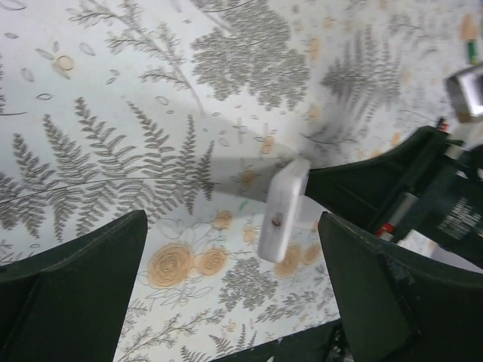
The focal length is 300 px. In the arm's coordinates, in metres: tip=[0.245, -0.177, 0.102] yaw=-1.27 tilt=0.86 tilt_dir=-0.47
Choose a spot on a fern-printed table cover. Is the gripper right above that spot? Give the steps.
Fern-printed table cover: at (167, 107)
Where the gripper would land: (159, 180)
Gap right in the image ≈ 0.008 m
Gap up in the image ≈ 0.051 m
Image right, in the arm's axes = (cos(yaw), sin(yaw)) = (cos(-1.27), sin(-1.27)) = (0.296, -0.955)
Image up, in the arm's axes = (-sin(yaw), cos(yaw)) = (0.955, 0.296)
Move = gap right × image right + gap up × image up = 0.008 × (0.296, -0.955) + 0.051 × (0.955, 0.296) = (0.051, 0.007) m
Target = tip + move = (0.245, -0.177) + (0.051, 0.007) = (0.296, -0.170) m
Distance to move = √(0.051² + 0.007²) = 0.051 m
Lined up (within 0.02 m)? 0.051 ≥ 0.02, so no
